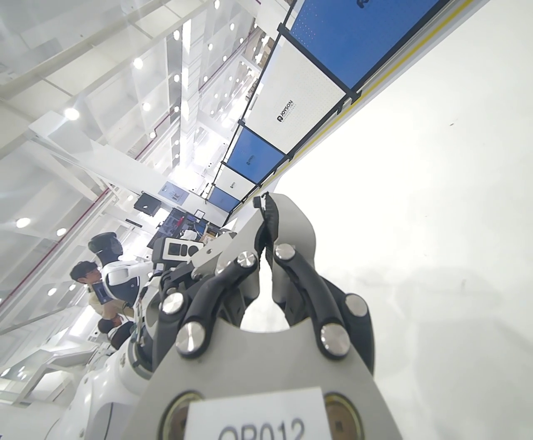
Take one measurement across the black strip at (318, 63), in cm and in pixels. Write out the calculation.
Real size ≈ 108.4 cm
Opposite edges: (278, 27), (355, 95)
Apparent size = sqrt((355 - 278)^2 + (95 - 27)^2) = 103 px
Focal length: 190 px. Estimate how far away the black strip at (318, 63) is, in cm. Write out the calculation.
Depth = focal length * real size / apparent size = 190 * 108.4 / 103 = 200.0 cm
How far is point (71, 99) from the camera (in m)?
4.164
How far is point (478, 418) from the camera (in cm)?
9.7
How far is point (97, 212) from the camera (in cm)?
556.6
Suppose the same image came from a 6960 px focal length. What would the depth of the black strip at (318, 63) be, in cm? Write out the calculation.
Depth = focal length * real size / apparent size = 6960 * 108.4 / 103 = 7324.9 cm
